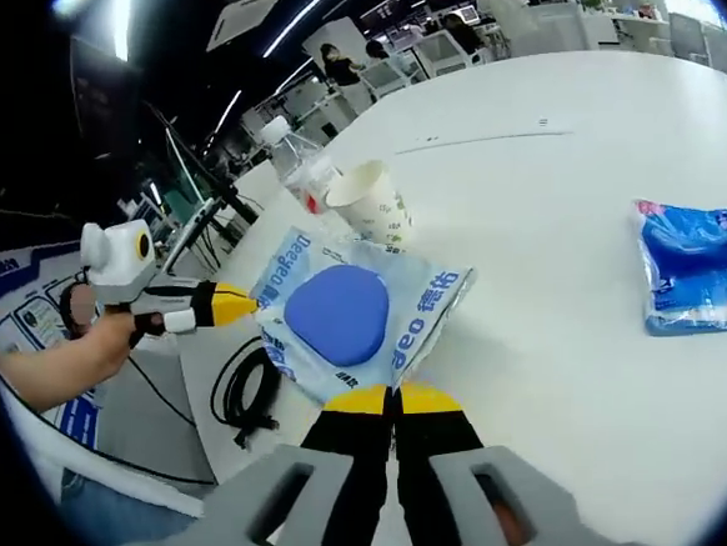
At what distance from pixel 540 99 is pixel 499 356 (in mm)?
436

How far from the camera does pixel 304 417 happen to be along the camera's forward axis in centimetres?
20.7

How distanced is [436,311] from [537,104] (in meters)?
0.417

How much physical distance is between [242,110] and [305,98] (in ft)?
4.515

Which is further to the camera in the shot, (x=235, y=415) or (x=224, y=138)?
(x=224, y=138)

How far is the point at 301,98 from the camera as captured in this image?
171.42 inches

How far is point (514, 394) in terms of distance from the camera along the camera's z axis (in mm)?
129

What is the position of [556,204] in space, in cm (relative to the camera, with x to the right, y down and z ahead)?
(17.2, -6.1, 18.4)

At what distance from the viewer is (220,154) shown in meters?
4.545

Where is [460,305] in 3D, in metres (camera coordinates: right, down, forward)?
(0.074, 0.025, 0.191)

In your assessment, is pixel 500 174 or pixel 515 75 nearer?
pixel 500 174

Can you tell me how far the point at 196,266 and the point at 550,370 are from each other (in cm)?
187.6

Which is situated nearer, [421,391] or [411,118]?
[421,391]

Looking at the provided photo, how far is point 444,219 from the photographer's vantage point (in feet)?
0.856

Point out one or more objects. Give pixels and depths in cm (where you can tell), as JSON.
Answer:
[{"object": "small blue packet", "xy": [698, 269]}, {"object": "black cable", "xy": [241, 392]}, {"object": "pack", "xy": [341, 316], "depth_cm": 18.2}]

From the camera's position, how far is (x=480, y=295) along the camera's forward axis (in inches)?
7.28

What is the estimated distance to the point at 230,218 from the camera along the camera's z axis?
188.4cm

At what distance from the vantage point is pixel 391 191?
0.233 m
